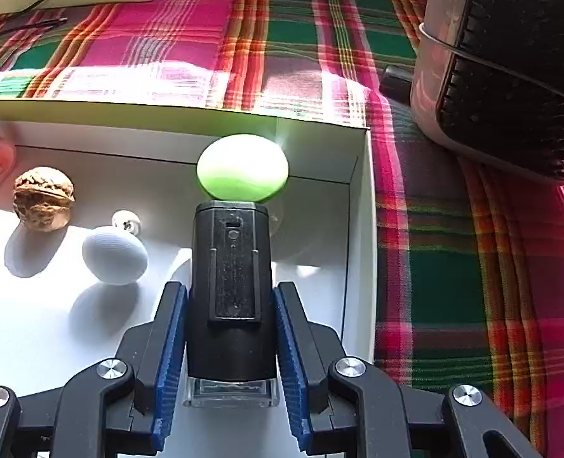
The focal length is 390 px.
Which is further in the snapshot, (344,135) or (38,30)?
(38,30)

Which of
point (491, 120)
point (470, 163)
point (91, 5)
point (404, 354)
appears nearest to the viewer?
point (404, 354)

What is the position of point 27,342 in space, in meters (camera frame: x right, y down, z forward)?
(-0.098, 0.048, 0.126)

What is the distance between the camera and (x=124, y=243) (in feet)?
0.423

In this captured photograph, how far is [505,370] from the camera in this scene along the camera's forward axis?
0.445ft

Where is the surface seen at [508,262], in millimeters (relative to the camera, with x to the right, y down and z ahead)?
(109, 18, 164)

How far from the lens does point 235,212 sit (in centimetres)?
12.3

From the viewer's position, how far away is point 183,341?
0.349 feet

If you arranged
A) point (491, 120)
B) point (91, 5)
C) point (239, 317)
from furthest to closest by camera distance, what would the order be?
point (91, 5) > point (491, 120) > point (239, 317)

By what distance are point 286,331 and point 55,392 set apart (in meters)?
0.057

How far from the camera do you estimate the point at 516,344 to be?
14.2 cm

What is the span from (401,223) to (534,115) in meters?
0.085

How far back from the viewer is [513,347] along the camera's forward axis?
0.141m

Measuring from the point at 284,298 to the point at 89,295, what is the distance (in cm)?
8.2

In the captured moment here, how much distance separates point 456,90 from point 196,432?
177 millimetres

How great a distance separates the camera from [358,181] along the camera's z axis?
0.157 meters

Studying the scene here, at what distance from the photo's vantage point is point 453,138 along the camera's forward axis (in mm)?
181

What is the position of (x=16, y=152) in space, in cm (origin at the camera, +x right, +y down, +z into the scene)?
(-14.3, -4.0, 17.4)

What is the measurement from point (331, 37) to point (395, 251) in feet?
0.578

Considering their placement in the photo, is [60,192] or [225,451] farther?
[60,192]

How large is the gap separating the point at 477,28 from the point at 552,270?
12.0 cm

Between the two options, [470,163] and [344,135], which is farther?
[470,163]

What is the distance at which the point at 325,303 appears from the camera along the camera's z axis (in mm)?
145
